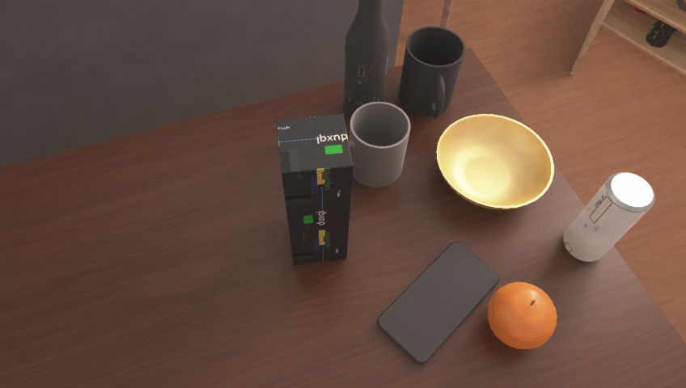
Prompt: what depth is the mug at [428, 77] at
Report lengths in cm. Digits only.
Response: 73.7

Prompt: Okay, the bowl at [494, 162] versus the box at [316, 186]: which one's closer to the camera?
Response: box

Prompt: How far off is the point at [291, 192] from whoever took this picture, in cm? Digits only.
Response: 52.2

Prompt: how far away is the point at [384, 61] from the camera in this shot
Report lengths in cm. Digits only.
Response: 70.4

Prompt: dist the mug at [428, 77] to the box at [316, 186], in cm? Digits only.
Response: 30.6

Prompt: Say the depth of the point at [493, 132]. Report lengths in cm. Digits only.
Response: 76.2

